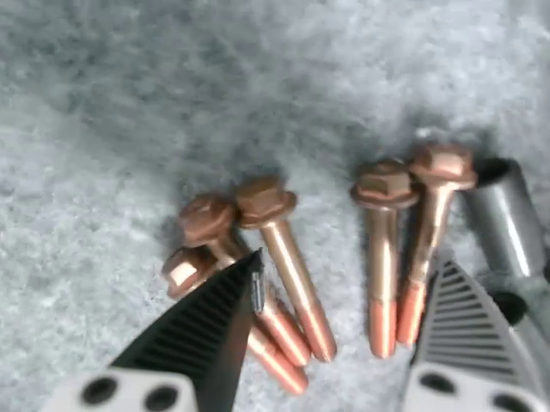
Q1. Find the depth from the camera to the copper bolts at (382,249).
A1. about 0.127 meters

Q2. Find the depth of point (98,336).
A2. about 0.149 meters

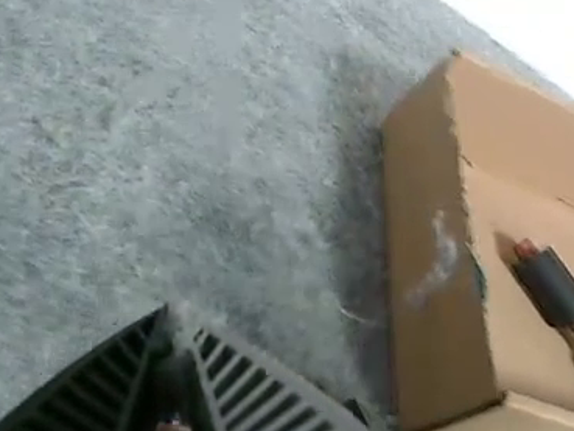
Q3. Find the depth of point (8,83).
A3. about 0.240 meters

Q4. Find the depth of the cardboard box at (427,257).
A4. about 0.267 meters

